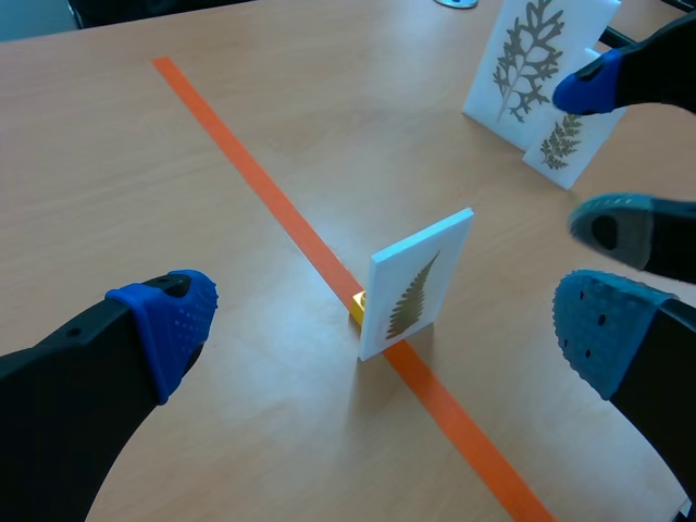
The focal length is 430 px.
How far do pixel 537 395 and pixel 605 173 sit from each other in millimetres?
250

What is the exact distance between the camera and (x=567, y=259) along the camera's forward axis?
34.1 centimetres

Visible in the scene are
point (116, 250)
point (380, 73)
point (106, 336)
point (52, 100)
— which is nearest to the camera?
point (106, 336)

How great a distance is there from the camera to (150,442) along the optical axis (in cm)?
23.6

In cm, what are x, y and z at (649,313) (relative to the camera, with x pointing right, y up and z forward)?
(5.6, -0.8, 8.0)

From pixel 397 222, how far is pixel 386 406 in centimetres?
14.7

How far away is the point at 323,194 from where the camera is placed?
35.3 cm

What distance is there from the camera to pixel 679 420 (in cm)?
7.7

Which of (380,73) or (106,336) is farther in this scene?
(380,73)

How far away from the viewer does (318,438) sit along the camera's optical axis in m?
0.25

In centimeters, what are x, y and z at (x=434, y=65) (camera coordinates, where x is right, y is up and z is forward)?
(9.2, 22.8, 47.5)

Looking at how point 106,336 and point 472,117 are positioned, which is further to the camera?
point 472,117

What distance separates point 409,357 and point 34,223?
0.932 feet

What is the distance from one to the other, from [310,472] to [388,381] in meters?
0.07

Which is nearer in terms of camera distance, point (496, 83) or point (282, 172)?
point (282, 172)

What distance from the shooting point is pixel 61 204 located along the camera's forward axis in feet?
1.04

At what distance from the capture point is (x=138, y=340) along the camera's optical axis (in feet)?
0.28

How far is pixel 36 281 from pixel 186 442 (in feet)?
0.50

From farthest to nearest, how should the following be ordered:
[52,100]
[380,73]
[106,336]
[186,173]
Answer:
1. [380,73]
2. [52,100]
3. [186,173]
4. [106,336]

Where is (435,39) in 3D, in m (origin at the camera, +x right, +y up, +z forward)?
(0.100, 0.274, 0.506)

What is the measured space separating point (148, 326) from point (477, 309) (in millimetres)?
258

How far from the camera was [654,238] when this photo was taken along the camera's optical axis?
14.4 cm

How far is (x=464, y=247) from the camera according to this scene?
1.106ft
